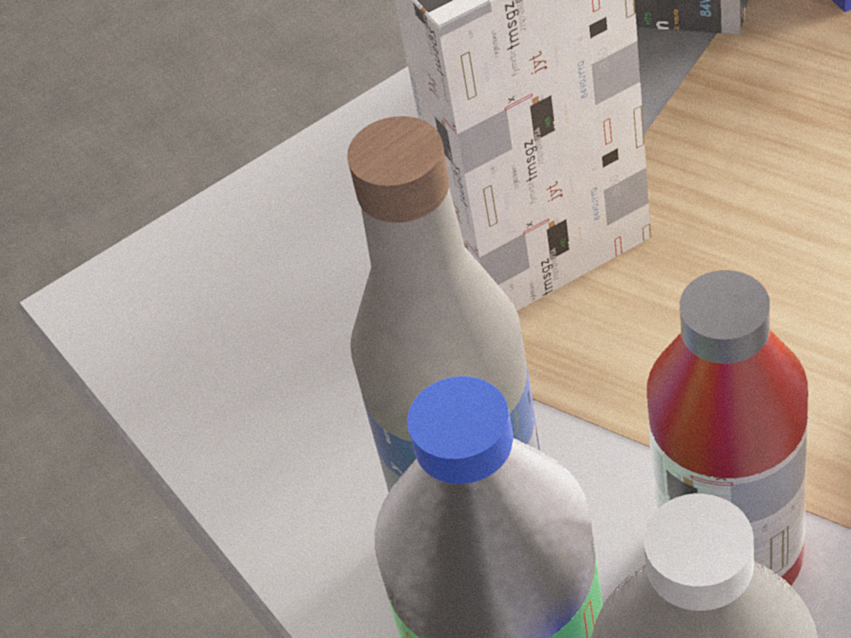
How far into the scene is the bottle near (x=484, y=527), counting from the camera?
566 mm
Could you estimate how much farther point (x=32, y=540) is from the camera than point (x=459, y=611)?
1034 mm
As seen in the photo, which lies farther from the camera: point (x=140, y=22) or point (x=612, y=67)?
point (x=140, y=22)
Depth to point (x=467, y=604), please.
576 mm
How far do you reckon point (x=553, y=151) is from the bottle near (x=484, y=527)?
253 mm
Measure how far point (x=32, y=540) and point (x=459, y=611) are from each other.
1095 mm
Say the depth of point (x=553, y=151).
778 mm
